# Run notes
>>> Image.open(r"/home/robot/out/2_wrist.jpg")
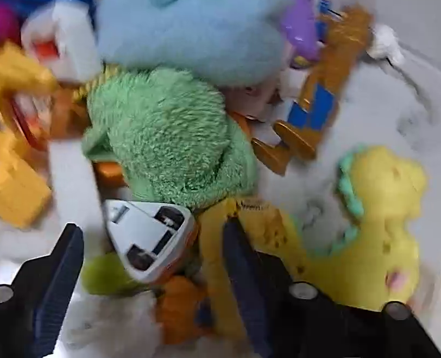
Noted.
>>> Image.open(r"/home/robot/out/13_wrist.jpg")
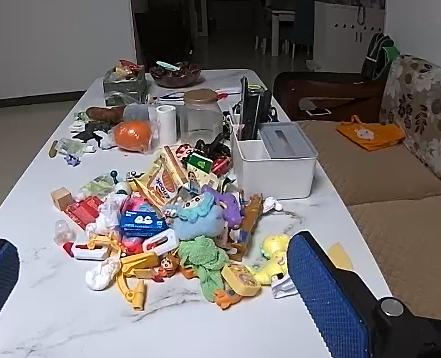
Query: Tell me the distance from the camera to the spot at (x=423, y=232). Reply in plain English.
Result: The spot at (x=423, y=232) appears at a camera distance of 115.2 cm.
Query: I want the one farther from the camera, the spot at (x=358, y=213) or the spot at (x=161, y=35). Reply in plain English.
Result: For the spot at (x=358, y=213) versus the spot at (x=161, y=35), the deeper object is the spot at (x=161, y=35).
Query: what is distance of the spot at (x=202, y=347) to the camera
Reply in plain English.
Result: The picture puts the spot at (x=202, y=347) at a depth of 43.9 cm.
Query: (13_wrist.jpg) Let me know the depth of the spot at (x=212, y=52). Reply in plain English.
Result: From the lens, the spot at (x=212, y=52) is about 511.7 cm away.
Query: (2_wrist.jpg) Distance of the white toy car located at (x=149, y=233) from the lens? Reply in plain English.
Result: In camera coordinates, the white toy car located at (x=149, y=233) has a depth of 12.6 cm.
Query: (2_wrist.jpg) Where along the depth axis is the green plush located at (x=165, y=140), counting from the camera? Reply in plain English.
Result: The range from the camera to the green plush located at (x=165, y=140) is 11.6 cm.
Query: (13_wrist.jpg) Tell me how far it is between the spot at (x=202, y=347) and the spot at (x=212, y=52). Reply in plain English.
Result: The distance separating the spot at (x=202, y=347) and the spot at (x=212, y=52) is roughly 519.8 cm.
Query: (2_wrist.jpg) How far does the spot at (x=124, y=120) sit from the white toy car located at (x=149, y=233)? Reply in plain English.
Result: The spot at (x=124, y=120) lies at a distance from the white toy car located at (x=149, y=233) of about 4.4 cm.
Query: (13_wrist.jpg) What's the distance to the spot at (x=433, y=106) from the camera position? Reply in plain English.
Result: The picture puts the spot at (x=433, y=106) at a depth of 146.6 cm.
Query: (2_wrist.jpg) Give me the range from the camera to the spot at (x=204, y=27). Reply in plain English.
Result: The estimated depth of the spot at (x=204, y=27) from the camera is 10.2 cm.
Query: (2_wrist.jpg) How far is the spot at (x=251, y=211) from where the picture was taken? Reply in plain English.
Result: Seen from the camera, the spot at (x=251, y=211) lies at a depth of 15.0 cm.
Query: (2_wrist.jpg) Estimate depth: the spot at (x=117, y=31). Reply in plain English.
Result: The spot at (x=117, y=31) lies at roughly 11.6 cm from the camera.
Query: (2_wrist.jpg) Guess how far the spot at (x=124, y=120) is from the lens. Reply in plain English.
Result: The spot at (x=124, y=120) sits 11.8 cm from the camera.
